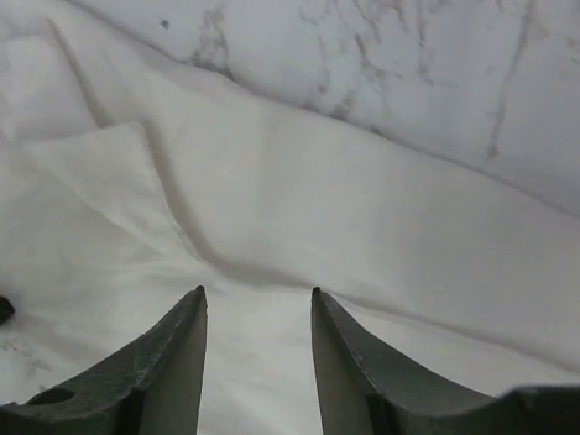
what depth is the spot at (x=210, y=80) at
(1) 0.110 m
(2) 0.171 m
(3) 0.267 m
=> (3) 0.267 m
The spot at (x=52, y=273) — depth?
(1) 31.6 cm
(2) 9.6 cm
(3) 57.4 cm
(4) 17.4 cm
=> (1) 31.6 cm
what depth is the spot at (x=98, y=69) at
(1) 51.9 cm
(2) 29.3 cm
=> (2) 29.3 cm
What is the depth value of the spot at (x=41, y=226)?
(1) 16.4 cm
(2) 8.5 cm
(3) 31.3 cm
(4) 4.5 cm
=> (3) 31.3 cm
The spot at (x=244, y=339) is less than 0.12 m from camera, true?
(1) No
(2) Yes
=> (1) No
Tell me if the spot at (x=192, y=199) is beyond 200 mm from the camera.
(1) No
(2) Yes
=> (2) Yes
